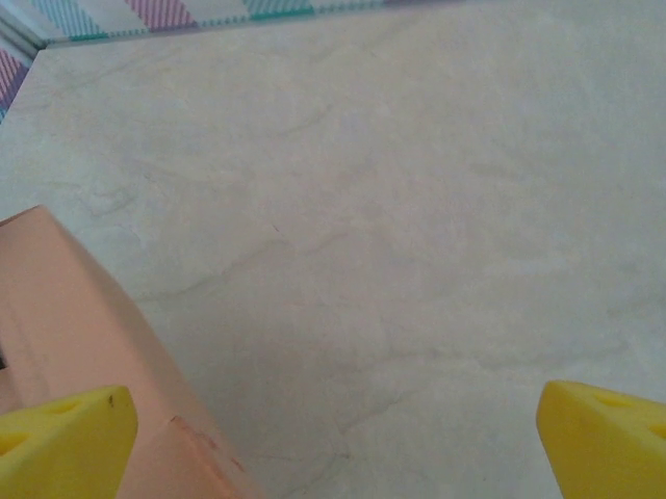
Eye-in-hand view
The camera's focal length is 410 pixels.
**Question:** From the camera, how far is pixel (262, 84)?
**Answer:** Maybe 454 millimeters.

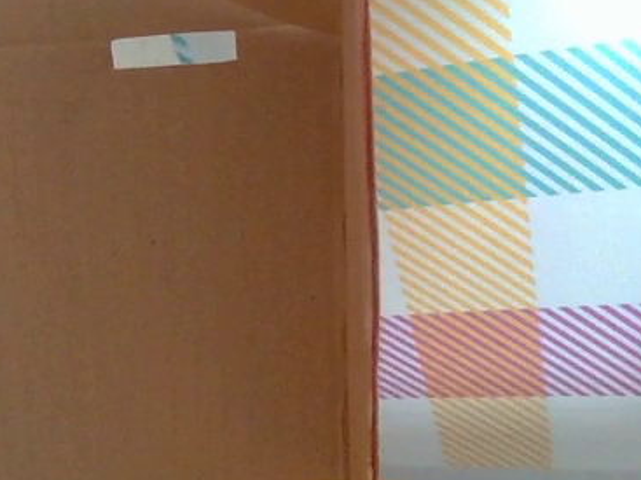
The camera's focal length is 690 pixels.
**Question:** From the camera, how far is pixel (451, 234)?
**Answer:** Maybe 426 millimeters.

